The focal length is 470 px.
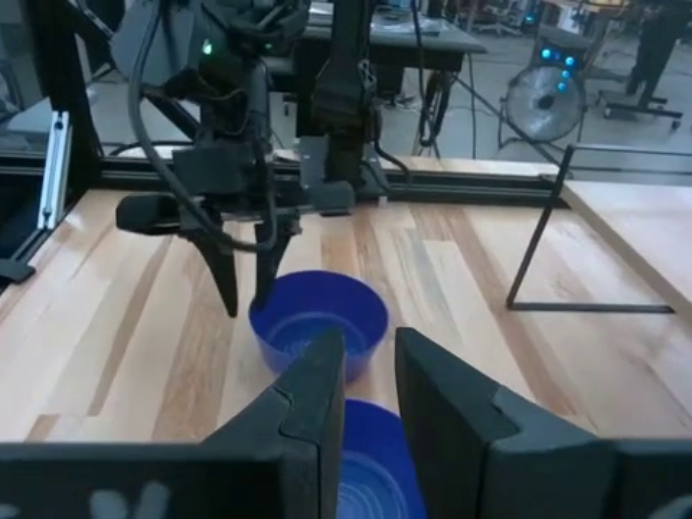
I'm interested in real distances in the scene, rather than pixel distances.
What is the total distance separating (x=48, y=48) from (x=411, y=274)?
19.83 inches

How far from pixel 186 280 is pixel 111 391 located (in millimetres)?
155

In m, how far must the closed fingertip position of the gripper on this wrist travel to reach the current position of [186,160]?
0.23

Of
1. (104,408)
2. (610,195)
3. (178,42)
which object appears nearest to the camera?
(178,42)

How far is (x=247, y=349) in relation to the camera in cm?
41.9

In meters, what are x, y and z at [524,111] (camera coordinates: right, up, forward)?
(1.302, 1.085, 3.507)

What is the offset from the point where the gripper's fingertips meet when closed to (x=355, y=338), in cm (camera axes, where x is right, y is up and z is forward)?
(0.3, -5.4, 33.3)

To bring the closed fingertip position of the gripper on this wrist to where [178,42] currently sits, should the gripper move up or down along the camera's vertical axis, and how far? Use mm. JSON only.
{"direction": "up", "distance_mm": 153}

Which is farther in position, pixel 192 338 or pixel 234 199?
pixel 192 338

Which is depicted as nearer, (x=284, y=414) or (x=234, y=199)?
(x=284, y=414)

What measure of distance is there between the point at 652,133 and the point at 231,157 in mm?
4042

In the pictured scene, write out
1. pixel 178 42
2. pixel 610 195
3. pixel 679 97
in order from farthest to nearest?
pixel 679 97 > pixel 610 195 > pixel 178 42

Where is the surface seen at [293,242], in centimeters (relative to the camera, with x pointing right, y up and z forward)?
(-6.5, 2.0, 57.6)

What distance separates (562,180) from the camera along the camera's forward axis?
1.394ft

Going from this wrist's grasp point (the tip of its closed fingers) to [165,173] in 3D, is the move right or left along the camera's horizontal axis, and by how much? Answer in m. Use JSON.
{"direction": "left", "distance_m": 0.113}

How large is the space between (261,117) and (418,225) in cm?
34.0

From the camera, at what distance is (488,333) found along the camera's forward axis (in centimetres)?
47.1

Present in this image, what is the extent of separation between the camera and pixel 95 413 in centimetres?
34.8

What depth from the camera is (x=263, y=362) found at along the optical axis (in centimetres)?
40.8

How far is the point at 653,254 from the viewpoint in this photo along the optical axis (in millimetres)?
331

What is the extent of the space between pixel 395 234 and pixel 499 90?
3.59 m

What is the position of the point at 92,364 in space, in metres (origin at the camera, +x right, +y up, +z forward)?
(-0.215, -0.089, 0.386)

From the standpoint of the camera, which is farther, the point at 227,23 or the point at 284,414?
the point at 227,23

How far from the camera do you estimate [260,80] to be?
0.35m

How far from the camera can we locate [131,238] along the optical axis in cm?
55.2

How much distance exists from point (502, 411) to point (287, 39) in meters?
0.34

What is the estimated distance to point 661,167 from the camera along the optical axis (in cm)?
43.5
